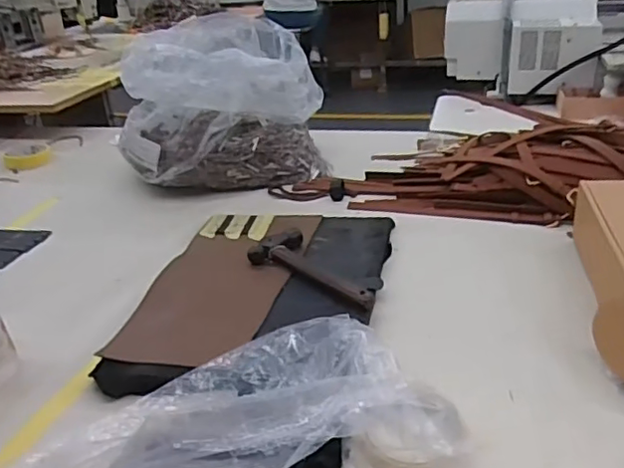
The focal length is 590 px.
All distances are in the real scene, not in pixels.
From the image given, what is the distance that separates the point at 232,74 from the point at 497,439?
2.262ft

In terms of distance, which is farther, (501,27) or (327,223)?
(501,27)

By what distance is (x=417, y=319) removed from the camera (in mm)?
639

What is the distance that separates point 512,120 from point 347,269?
2.665 ft

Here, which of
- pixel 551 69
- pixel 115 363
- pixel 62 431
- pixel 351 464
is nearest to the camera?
pixel 351 464

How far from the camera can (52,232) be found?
93.2 centimetres

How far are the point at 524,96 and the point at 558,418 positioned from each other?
1.111 metres

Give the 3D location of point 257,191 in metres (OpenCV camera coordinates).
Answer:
(-0.094, -0.073, 1.020)

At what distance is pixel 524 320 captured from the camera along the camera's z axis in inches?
24.31

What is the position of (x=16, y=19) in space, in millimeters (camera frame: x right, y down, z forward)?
(-946, -687, 1934)

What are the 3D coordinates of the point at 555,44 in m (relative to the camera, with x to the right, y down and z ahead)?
(0.575, -0.448, 1.374)

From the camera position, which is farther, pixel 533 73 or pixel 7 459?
pixel 533 73

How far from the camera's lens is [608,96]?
1.313 m

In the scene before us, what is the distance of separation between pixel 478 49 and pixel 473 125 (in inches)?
11.40

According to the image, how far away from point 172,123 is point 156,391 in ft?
1.891

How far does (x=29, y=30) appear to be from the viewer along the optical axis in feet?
6.503

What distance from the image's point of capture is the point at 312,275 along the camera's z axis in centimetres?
70.6

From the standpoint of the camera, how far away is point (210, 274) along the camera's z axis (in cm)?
74.7

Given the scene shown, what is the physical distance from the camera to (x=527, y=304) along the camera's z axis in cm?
64.5

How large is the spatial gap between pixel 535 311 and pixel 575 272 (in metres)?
0.120

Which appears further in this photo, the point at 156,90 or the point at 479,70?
the point at 479,70

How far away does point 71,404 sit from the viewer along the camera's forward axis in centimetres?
56.9

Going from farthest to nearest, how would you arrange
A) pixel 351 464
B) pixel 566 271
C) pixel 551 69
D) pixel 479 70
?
pixel 479 70 > pixel 551 69 > pixel 566 271 > pixel 351 464
